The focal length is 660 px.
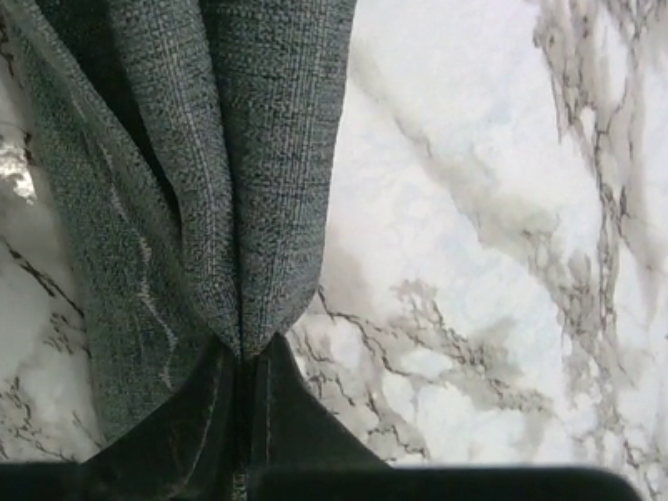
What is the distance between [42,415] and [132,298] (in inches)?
2.23

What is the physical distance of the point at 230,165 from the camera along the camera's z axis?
0.395 ft

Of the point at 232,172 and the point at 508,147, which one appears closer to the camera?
the point at 232,172

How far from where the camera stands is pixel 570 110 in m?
0.28

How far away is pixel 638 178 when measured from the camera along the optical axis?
0.32m

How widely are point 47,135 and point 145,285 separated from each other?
0.04 metres

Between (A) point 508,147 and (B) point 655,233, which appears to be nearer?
(A) point 508,147

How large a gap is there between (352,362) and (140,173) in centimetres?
13.6

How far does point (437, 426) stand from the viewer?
27.7cm

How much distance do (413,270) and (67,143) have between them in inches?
5.55

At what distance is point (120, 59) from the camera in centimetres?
11.4

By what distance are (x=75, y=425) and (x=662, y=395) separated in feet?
1.11

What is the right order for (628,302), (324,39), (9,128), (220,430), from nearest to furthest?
(220,430) < (324,39) < (9,128) < (628,302)

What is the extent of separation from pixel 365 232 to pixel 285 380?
12.2 cm

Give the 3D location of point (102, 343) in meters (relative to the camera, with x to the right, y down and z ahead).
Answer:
(-0.059, 0.024, 0.161)

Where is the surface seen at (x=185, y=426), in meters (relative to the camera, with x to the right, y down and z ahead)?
(-0.021, 0.025, 0.090)

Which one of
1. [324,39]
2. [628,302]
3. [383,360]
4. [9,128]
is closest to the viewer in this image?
[324,39]

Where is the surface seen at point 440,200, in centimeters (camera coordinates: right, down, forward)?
(3.9, -1.8, 24.7)

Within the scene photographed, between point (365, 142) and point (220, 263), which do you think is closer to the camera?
point (220, 263)

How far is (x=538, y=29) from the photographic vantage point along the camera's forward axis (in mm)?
258

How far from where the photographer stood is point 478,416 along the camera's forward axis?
11.49 inches

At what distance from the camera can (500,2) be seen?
243 mm

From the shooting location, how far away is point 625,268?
33.5cm
